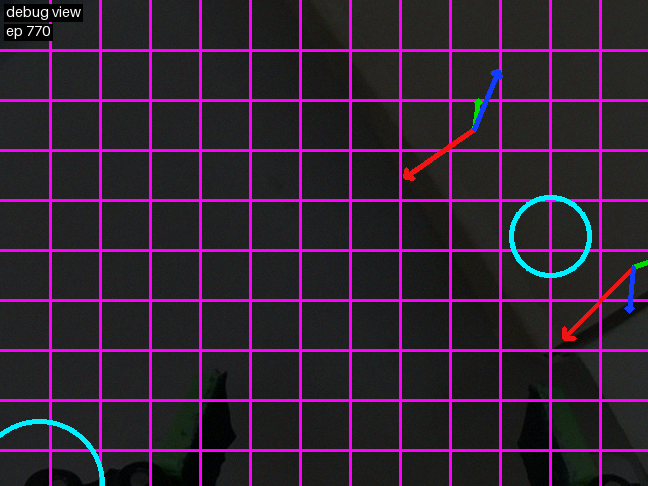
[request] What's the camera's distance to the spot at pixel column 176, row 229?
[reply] About 26.7 centimeters
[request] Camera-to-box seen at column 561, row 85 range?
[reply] About 13.1 centimeters
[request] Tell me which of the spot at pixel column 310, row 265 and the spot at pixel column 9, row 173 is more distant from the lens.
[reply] The spot at pixel column 9, row 173
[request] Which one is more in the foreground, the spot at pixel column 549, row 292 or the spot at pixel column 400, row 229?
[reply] The spot at pixel column 549, row 292
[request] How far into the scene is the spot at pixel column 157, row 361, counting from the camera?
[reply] About 26.0 centimeters
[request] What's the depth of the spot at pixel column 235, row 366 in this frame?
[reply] About 25.3 centimeters
